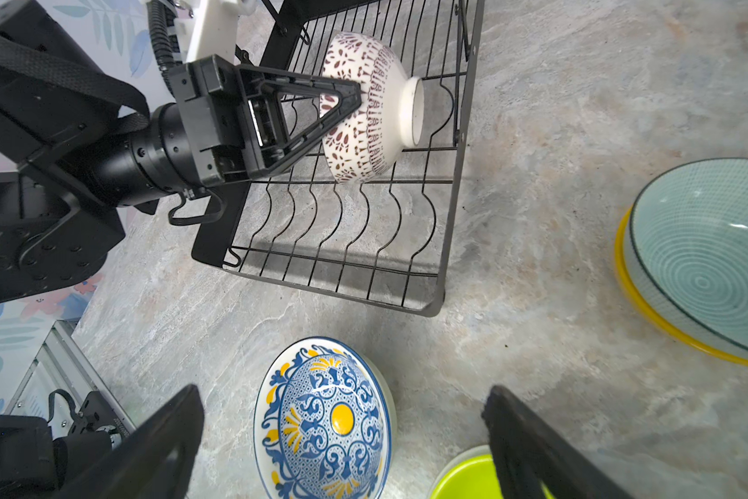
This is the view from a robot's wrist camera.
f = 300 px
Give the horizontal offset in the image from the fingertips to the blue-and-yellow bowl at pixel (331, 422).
16 mm to the left
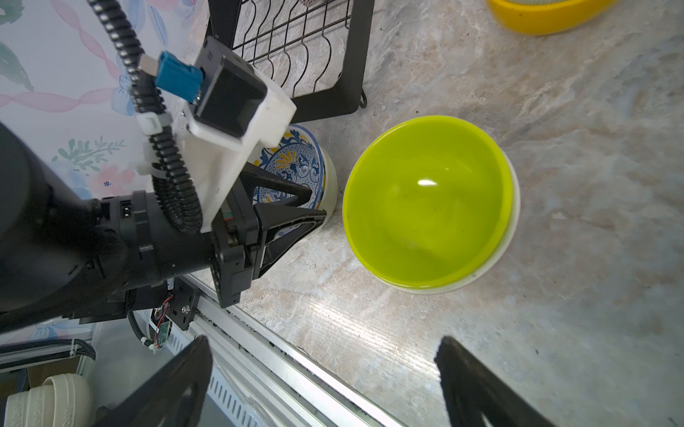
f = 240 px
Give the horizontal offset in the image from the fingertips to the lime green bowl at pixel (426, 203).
84 mm to the right
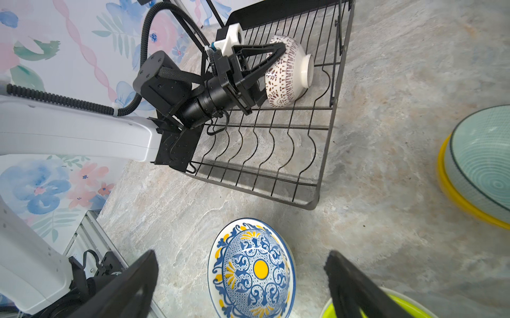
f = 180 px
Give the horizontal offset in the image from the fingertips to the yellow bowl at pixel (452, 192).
212 mm to the right
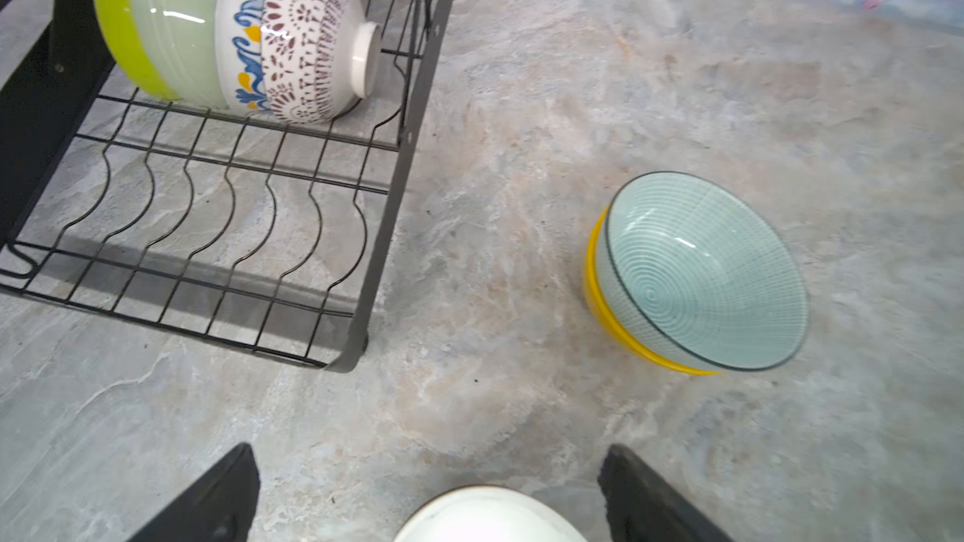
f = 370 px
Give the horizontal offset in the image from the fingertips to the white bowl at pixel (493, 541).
32 mm to the right
